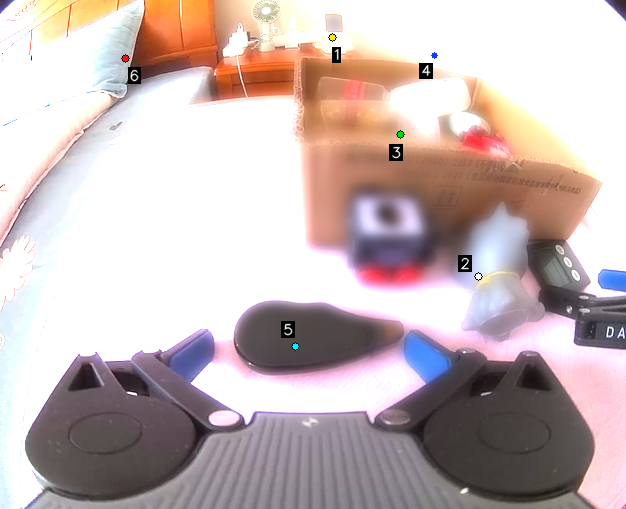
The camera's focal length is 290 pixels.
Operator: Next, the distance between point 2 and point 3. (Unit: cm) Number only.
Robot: 11.7
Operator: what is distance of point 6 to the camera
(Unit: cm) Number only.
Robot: 60.0
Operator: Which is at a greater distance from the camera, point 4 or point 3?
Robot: point 4
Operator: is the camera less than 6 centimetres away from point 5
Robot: No.
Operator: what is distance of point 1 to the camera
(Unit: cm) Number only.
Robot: 78.3
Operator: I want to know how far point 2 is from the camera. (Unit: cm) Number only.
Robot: 14.4
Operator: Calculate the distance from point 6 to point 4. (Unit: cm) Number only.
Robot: 112.6
